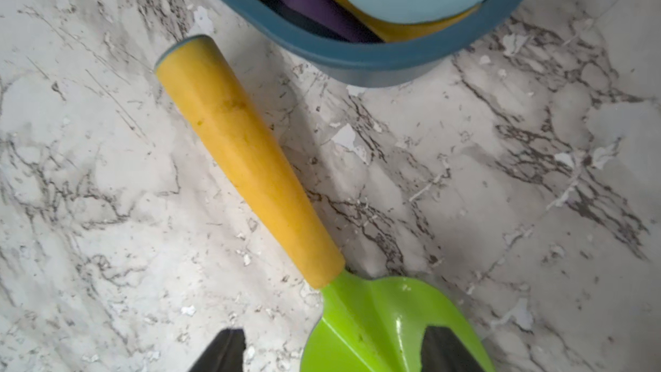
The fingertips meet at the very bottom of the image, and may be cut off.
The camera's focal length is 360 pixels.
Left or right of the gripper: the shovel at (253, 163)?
left
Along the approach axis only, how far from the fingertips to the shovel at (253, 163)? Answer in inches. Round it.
2 in
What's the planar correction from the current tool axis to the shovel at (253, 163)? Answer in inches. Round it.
1 in left and 1 in up
